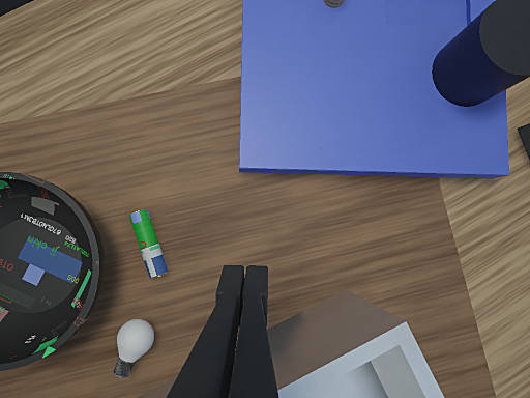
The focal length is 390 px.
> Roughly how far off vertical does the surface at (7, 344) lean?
roughly 30°
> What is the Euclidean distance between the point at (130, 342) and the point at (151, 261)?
roughly 5.6 cm
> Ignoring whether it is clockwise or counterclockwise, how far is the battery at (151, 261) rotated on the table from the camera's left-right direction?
roughly 70°
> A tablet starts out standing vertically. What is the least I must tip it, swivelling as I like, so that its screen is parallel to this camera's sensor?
roughly 84°
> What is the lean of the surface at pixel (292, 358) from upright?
roughly 0°
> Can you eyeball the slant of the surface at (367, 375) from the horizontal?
roughly 0°
